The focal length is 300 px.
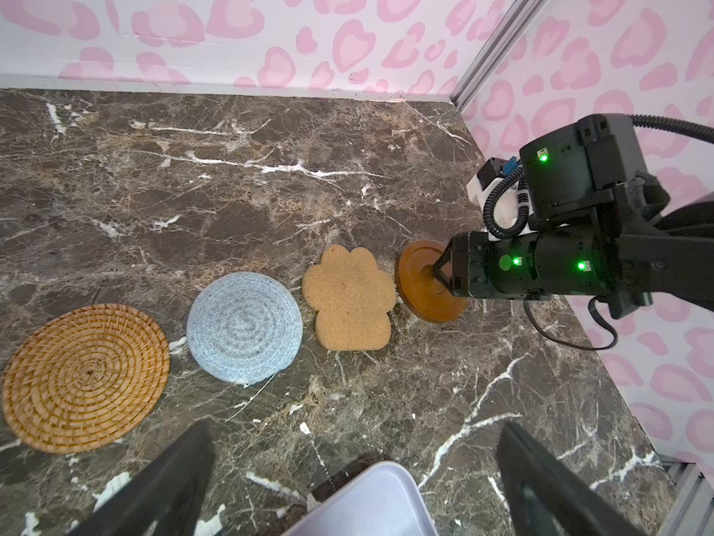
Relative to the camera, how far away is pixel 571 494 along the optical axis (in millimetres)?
64

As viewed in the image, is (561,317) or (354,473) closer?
(354,473)

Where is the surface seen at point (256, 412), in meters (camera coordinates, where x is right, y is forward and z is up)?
(-0.093, 0.276, -0.125)

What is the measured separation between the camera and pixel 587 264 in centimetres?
22.6

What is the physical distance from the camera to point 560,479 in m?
0.069

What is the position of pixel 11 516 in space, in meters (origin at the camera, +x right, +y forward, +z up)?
(-0.233, 0.197, -0.157)

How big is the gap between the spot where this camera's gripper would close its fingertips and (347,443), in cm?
22.9

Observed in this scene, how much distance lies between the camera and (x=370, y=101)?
0.518m

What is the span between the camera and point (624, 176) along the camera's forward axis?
8.21 inches

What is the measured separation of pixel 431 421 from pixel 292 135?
0.388 meters

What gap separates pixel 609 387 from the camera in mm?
468

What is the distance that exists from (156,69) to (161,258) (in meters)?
0.251

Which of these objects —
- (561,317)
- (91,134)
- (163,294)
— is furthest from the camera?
(561,317)

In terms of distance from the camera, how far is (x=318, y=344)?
1.055 feet

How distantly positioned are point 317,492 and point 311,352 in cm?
11.6

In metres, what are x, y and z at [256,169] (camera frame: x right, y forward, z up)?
(-0.127, 0.377, 0.116)

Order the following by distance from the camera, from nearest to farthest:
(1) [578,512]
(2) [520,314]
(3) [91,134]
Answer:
(1) [578,512]
(3) [91,134]
(2) [520,314]

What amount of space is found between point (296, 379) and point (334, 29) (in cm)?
44.9

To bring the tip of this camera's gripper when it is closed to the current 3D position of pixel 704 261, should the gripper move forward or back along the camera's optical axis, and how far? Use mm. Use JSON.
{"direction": "forward", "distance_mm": 70}

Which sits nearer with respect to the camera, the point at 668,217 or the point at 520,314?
the point at 668,217

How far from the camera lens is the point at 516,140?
60.1cm

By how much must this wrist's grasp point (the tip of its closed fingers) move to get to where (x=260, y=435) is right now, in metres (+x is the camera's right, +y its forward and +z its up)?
(-0.085, 0.176, -0.091)

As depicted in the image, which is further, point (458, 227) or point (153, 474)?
point (458, 227)

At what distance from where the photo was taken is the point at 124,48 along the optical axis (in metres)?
0.347

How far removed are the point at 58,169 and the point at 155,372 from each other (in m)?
0.215

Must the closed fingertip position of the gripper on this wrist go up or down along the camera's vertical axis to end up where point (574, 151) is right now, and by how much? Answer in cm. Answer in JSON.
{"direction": "up", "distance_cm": 13.1}

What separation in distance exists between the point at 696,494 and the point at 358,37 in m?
0.813
